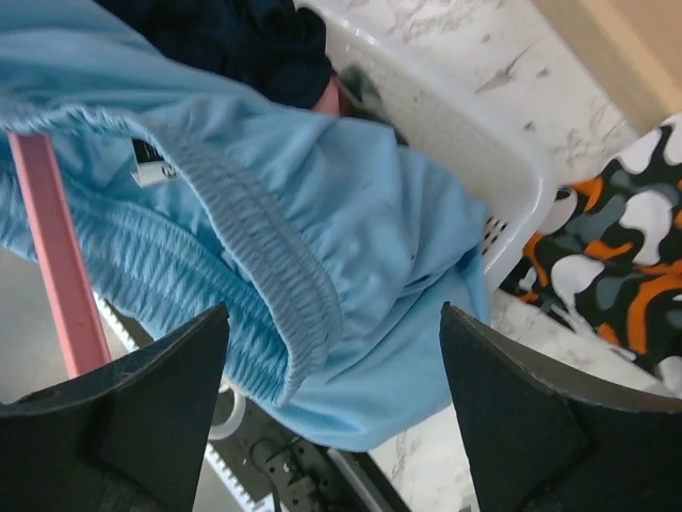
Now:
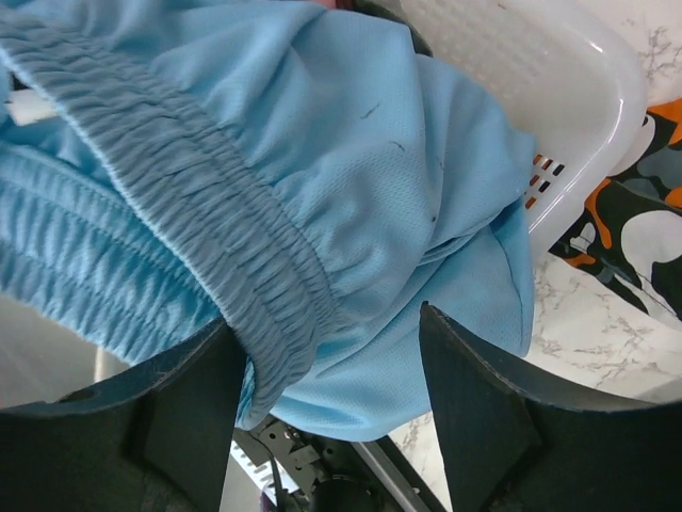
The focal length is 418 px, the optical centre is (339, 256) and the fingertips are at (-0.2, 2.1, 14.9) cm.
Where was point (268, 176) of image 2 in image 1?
[299, 225]
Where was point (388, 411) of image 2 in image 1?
[382, 417]
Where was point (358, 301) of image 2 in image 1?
[359, 316]
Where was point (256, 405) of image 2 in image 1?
[286, 383]
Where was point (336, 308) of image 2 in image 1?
[343, 321]
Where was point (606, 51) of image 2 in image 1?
[527, 147]
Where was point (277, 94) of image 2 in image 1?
[306, 172]
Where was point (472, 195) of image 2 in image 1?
[440, 243]
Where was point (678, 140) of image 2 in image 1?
[590, 208]
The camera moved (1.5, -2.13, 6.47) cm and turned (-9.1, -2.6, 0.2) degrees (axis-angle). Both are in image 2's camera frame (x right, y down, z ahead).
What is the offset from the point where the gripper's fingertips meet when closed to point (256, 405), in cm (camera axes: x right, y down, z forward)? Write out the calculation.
Same point in image 1: (286, 383)
Lens distortion: small
With the camera's turn undone = (286, 383) rotated by (9.1, 2.6, -0.2) degrees = (307, 313)
Disparity in y = 313 − 405 = -92 px
Pixels from centre = 313 − 256 = 57 px
Depth = (focal length × move down − pixels from centre × move ahead) / disparity = (418 × (-2.13) − 57 × 6.47) / (-92) = (-890.34 − 368.79) / (-92) = -1259.13 / (-92) = 13.7 cm
Right of the camera = (x − centre x) × depth / focal length = (256 − 339) × 13.7 / 418 = -2.7 cm
Down from the camera = (y − centre y) × depth / focal length = (405 − 256) × 13.7 / 418 = 4.9 cm
Offset = (right, down, depth) − fingertips = (-2.7, 4.9, 13.7) − (-0.2, 2.1, 14.9) = (-2.5, 2.8, -1.2) cm
Would the fingertips close on that exact spot? maybe
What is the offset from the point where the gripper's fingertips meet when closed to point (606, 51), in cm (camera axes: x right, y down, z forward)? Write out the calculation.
Same point in image 1: (527, 147)
Lens distortion: small
With the camera's turn undone = (527, 147) rotated by (9.1, 2.6, -0.2) degrees = (562, 68)
Disparity in x = 562 − 606 = -44 px
Pixels from centre = 562 − 339 = 223 px
Depth = (focal length × move right − pixels from centre × move ahead) / disparity = (418 × 1.5 − 223 × 6.47) / (-44) = (627 − 1442.81) / (-44) = -815.81 / (-44) = 18.5 cm
Right of the camera ≈ 12.0 cm
Down from the camera ≈ -9.2 cm
Offset = (right, down, depth) − fingertips = (12.0, -9.2, 18.5) − (-0.2, 2.1, 14.9) = (12.2, -11.3, 3.6) cm
Would the fingertips close on that exact spot? no
